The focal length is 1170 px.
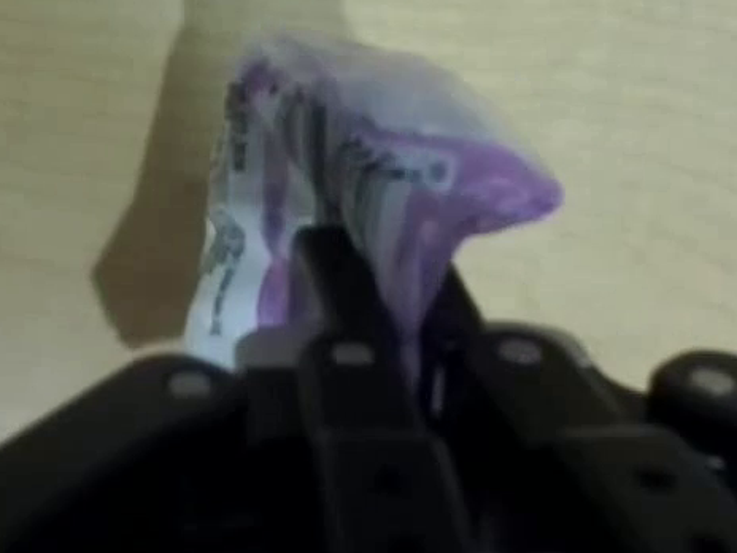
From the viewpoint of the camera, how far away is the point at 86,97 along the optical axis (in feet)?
0.744

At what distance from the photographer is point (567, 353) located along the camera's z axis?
0.137 meters

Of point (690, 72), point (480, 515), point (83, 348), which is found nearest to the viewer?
point (480, 515)

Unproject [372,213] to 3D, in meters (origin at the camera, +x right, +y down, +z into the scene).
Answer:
(0.000, -0.008, 0.152)

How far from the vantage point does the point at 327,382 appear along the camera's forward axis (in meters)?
0.125

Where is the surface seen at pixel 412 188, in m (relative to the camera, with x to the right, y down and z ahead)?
(0.005, -0.011, 0.147)

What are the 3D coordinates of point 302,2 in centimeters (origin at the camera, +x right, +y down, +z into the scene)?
(-1.3, -5.6, 23.4)

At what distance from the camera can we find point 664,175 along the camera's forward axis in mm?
264

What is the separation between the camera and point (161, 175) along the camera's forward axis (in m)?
0.235

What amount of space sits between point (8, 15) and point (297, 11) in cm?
5.8

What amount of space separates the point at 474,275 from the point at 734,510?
0.157m

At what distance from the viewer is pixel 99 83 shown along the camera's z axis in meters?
0.227

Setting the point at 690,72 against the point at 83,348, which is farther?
the point at 690,72

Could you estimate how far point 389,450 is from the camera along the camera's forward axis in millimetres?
106

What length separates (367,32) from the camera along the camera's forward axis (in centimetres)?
23.9

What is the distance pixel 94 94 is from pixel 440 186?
106 mm

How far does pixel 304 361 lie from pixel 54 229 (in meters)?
0.117

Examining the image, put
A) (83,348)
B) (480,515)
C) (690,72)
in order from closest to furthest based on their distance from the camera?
1. (480,515)
2. (83,348)
3. (690,72)

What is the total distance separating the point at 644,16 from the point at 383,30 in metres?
0.056

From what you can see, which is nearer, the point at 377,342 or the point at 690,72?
the point at 377,342

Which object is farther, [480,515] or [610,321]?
[610,321]

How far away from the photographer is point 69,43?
223mm
